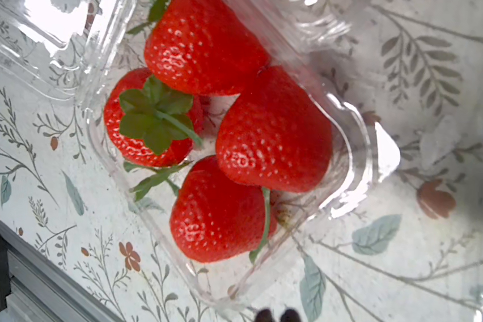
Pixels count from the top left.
The physical width of the strawberry at (274, 138) comes out to 38 millimetres.
The range from the camera to the strawberry at (274, 138) is 122 millimetres.
